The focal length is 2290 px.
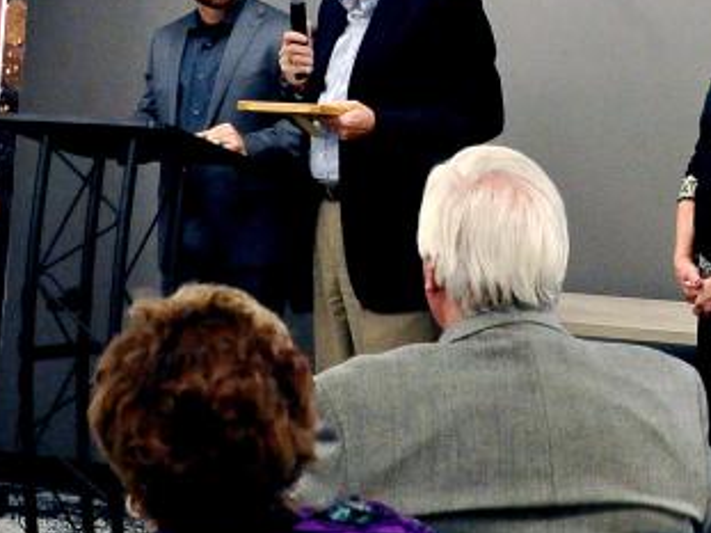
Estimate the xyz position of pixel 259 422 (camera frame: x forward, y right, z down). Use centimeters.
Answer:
(186, -8, 12)

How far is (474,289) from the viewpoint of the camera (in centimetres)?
254

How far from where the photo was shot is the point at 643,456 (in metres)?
2.52

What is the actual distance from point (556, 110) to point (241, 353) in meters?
4.43

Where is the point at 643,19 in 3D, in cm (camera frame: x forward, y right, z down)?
(606, 77, -66)

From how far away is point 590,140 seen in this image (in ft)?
20.3

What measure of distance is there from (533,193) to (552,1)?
3696 mm

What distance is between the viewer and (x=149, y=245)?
6.98 m

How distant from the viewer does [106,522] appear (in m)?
6.61

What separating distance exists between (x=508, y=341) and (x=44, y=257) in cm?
477

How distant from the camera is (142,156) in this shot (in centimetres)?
525

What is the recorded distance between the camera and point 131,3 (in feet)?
23.1

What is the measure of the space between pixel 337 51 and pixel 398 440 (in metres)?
3.30

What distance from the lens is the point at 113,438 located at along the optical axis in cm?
188

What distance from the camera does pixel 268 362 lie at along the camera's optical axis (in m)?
1.90

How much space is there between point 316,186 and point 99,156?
2.07 feet

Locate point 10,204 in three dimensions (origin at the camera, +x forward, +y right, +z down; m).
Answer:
(6.85, -1.01, -0.18)

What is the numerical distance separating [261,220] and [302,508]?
4.36 meters
